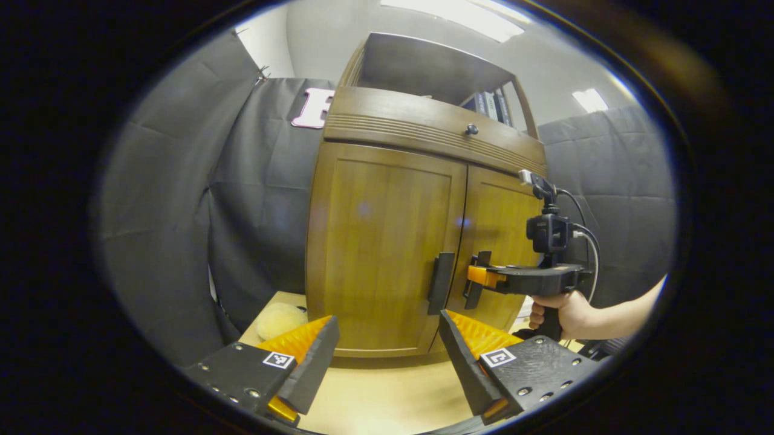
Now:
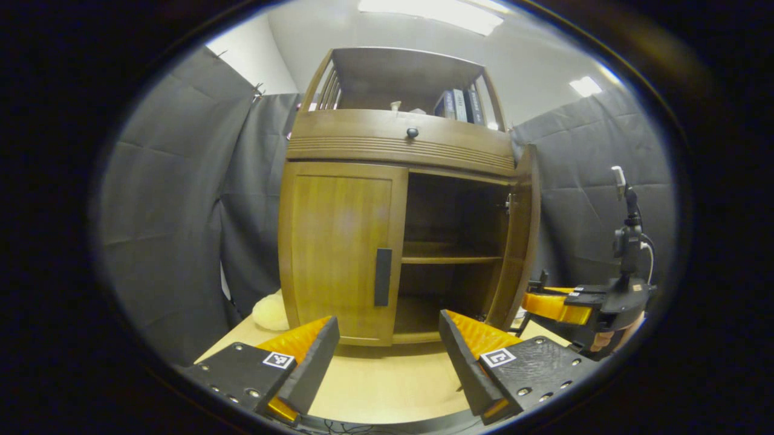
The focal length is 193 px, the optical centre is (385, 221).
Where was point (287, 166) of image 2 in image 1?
[324, 147]
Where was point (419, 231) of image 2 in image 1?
hidden
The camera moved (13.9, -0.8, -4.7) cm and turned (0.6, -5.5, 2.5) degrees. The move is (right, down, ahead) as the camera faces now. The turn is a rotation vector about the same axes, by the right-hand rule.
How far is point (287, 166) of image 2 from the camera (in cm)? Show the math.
Same point in image 1: (324, 147)
Lens distortion: too large to triangulate
Estimated depth ≈ 38.2 cm
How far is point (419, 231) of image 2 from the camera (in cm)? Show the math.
Same point in image 1: hidden, so can't triangulate
Estimated depth ≈ 90.2 cm
